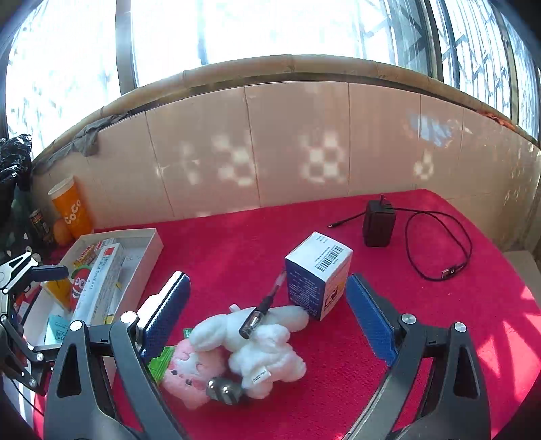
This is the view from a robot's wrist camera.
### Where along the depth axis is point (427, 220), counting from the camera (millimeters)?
326

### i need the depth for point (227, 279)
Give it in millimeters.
288

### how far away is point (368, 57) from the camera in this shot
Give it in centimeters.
43.9

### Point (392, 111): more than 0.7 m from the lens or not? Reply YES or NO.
NO

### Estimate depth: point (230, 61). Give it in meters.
0.311

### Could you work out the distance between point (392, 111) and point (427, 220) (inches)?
9.4

